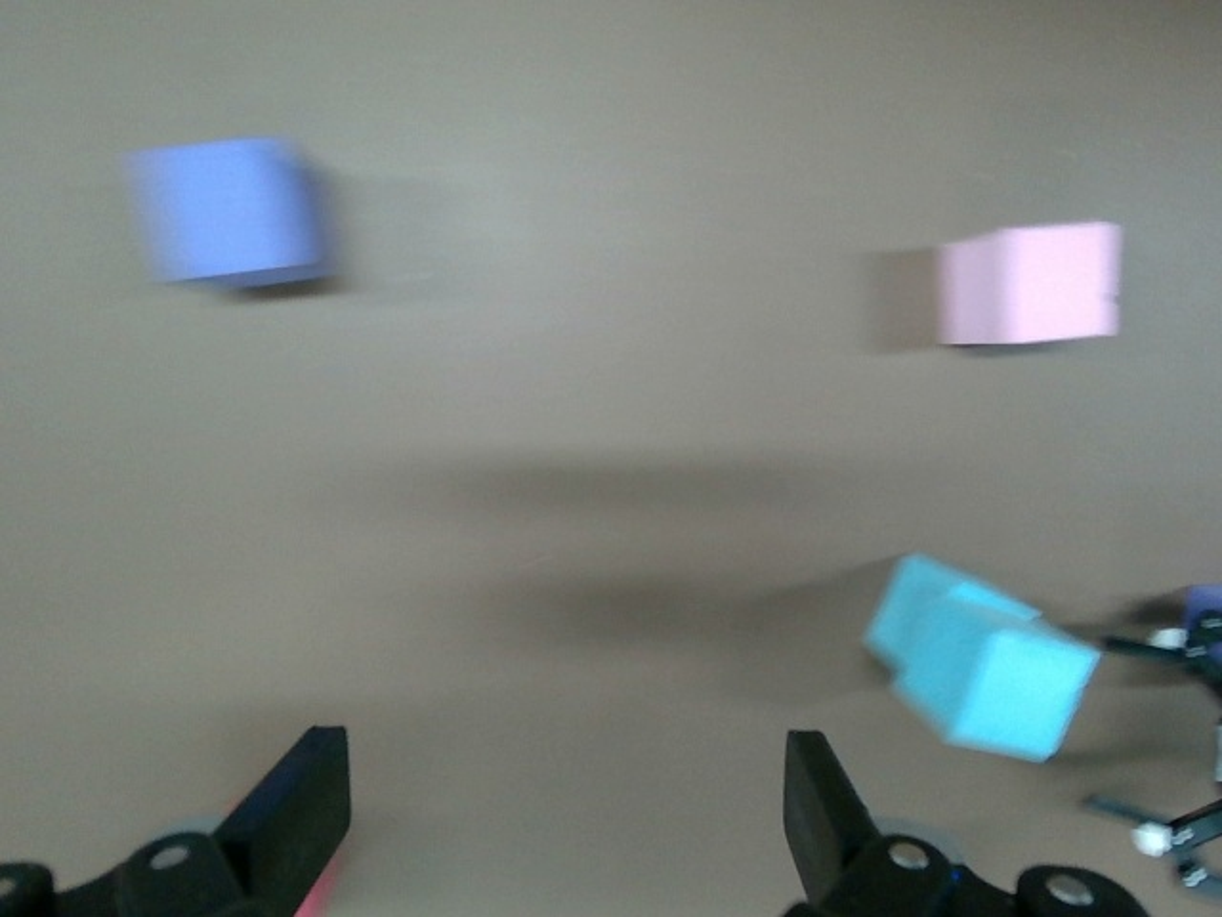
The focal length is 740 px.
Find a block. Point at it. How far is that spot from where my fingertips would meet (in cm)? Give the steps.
Where the fingertips would meet: at (570, 746), depth ~ 16.4 cm
Block: at (1020, 285), depth ~ 40.1 cm
Ahead = object depth - fingertip depth = 40.1 - 16.4 = 23.7 cm
Right of the fingertips ~ 23.0 cm
Down from the fingertips ~ -16.1 cm
Straight-line distance = sqrt(ahead**2 + right**2 + down**2) = sqrt(23.7**2 + 23.0**2 + (-16.1)**2) = 36.7 cm
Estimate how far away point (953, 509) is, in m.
0.48
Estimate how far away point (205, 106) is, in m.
0.39
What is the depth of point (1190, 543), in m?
0.50
